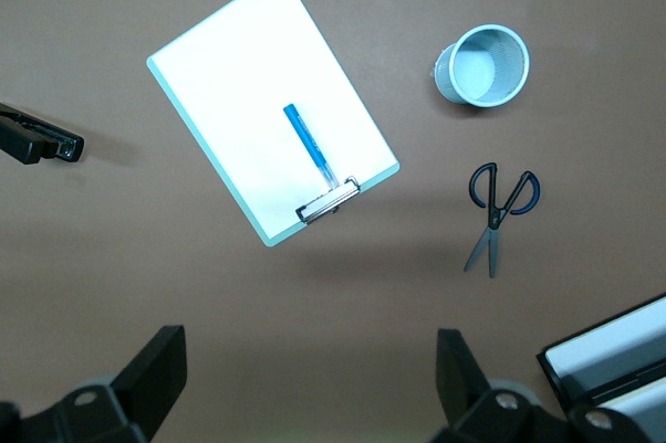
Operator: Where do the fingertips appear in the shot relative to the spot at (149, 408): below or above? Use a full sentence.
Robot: The fingertips appear above the spot at (149, 408) in the shot.
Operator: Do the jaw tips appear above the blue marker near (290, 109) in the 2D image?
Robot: No.
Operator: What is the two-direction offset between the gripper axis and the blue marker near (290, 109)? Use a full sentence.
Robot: The offset is 56 millimetres to the left and 111 millimetres up.
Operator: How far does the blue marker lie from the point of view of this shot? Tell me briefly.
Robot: The blue marker sits about 569 millimetres away.
